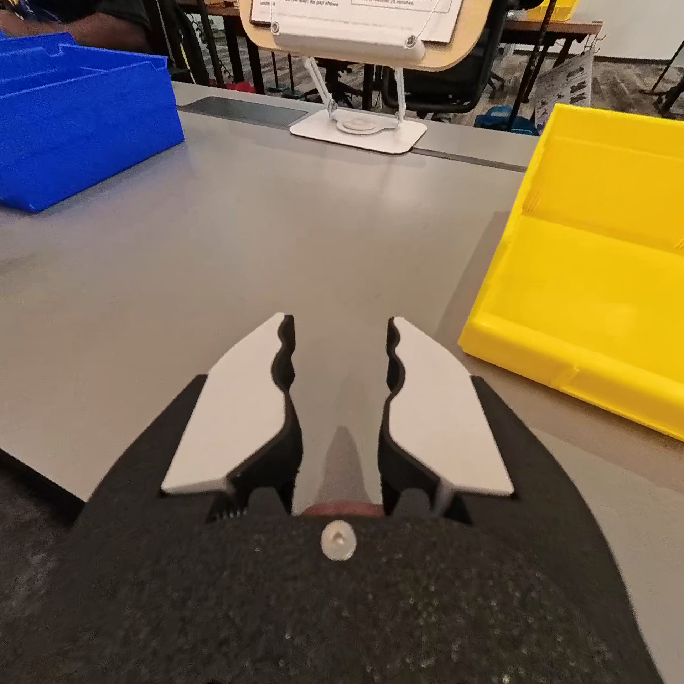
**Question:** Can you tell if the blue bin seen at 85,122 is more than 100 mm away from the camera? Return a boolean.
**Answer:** True

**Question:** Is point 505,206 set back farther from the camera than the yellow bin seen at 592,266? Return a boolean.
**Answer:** True

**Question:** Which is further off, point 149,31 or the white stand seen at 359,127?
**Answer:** Point 149,31, I'd say.

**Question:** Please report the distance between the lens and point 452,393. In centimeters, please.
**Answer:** I'd estimate 8 cm.

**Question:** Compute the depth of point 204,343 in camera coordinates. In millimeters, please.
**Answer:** Looks like 230 mm.

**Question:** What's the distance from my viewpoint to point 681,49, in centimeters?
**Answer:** It's 323 cm away.

